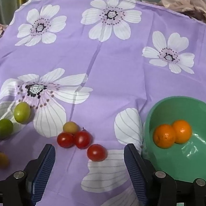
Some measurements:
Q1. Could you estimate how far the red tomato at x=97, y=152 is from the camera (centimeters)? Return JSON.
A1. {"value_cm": 21.1}

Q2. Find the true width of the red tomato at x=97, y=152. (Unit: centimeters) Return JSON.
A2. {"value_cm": 3.1}

